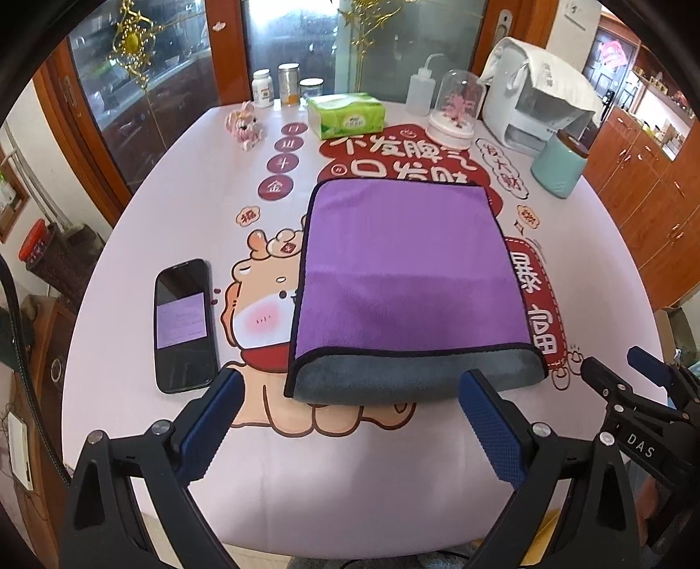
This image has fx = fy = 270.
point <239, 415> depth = 234 millimeters
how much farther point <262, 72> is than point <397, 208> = 95 millimeters
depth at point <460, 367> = 255 millimeters
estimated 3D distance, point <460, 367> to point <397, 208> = 233 millimeters
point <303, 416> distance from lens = 240 millimeters
